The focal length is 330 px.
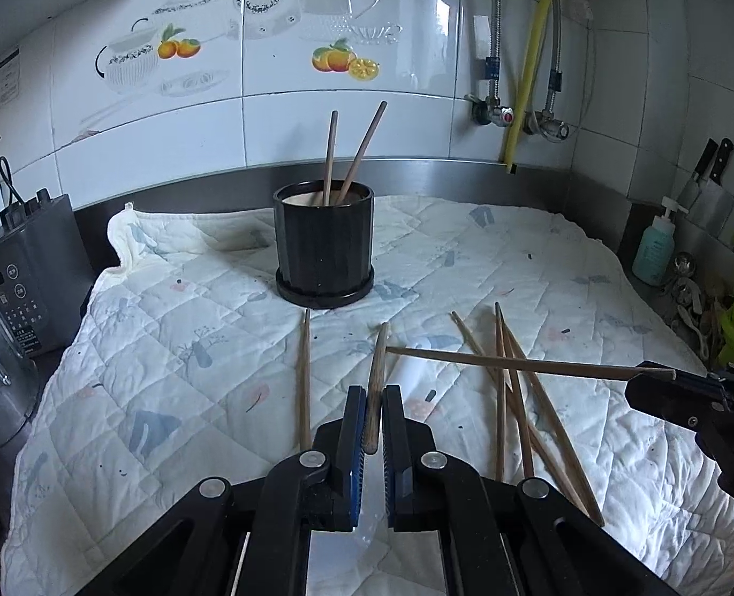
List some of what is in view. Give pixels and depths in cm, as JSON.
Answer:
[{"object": "quilted cloth", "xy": [483, 258], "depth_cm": 43.6}, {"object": "black holder", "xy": [325, 247], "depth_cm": 30.6}]

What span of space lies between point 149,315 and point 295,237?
19.4cm

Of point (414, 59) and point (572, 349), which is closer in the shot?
point (572, 349)

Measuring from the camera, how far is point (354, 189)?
35.5 centimetres

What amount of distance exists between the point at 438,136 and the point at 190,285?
17.00 inches

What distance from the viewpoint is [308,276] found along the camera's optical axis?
324 mm

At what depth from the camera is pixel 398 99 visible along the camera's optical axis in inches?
17.08

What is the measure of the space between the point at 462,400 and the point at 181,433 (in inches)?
8.49

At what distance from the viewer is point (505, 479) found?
7.06 inches

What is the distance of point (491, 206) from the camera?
0.529 meters

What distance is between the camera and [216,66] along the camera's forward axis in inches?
13.04

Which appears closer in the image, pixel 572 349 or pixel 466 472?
pixel 466 472

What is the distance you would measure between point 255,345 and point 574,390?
0.289 metres

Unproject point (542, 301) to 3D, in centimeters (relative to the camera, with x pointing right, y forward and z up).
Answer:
(20.9, 35.4, -0.3)

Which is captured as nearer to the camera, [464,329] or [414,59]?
[464,329]

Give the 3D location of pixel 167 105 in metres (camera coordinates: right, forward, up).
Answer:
(-0.279, 0.338, 0.270)

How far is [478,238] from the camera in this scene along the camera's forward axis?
0.483 m

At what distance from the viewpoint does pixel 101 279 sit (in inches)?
13.90
